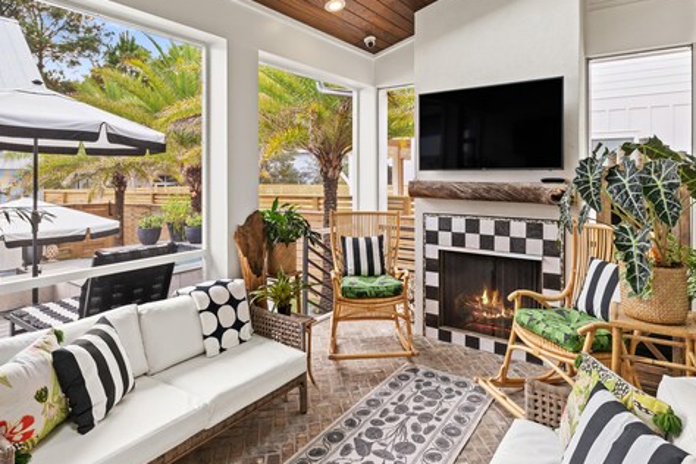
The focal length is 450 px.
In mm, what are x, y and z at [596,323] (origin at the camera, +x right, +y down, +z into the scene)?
(1227, 447, 2233)

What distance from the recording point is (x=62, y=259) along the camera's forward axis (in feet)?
8.62

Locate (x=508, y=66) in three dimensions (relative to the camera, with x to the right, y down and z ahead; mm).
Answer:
(1260, -1295, 3433)

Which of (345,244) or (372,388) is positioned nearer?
(372,388)

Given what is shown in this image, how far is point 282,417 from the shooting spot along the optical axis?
2.76 m

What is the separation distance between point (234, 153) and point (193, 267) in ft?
2.90

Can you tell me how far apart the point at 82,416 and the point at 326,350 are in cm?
203

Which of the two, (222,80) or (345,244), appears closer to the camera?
(222,80)

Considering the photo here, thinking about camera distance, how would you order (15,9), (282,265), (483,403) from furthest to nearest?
1. (282,265)
2. (483,403)
3. (15,9)

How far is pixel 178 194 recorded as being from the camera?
128 inches

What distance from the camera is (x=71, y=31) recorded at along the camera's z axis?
258cm

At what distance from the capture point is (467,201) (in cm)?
374

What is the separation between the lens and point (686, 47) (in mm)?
3097

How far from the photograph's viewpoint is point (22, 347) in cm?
205

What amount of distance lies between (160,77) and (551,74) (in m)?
2.78

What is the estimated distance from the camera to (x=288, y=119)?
4502mm

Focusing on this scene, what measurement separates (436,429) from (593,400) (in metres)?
1.40

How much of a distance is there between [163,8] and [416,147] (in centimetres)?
228

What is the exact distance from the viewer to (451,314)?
3.95 meters

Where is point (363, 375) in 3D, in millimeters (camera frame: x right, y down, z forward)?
(115, 1014, 3329)

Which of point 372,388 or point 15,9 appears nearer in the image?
point 15,9

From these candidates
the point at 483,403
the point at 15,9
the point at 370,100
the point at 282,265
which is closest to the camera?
the point at 15,9

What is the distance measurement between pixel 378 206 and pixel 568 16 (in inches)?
100.0
